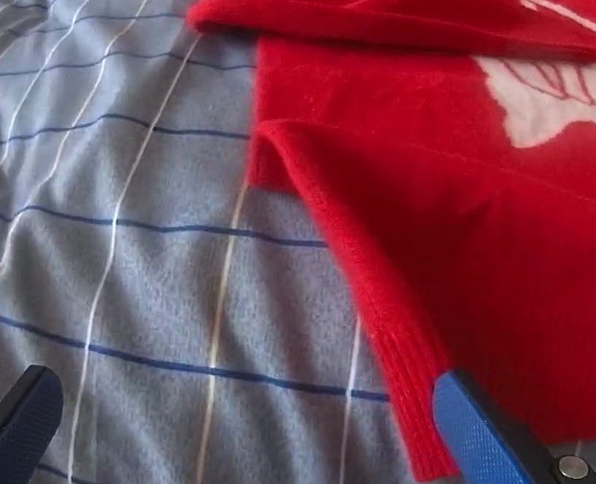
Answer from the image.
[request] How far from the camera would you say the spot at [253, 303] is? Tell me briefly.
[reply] The range from the camera to the spot at [253, 303] is 0.154 m.
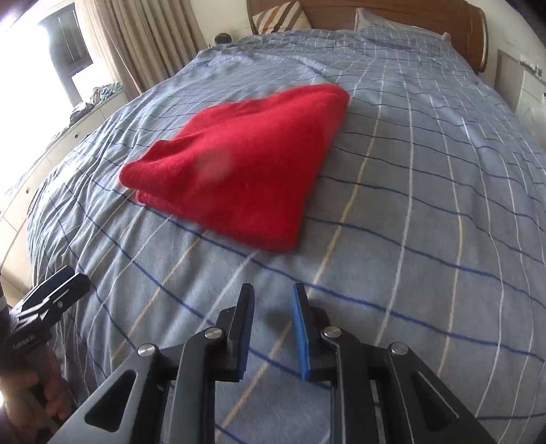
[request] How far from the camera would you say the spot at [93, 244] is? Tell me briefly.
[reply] The range from the camera to the spot at [93, 244] is 0.190 m.
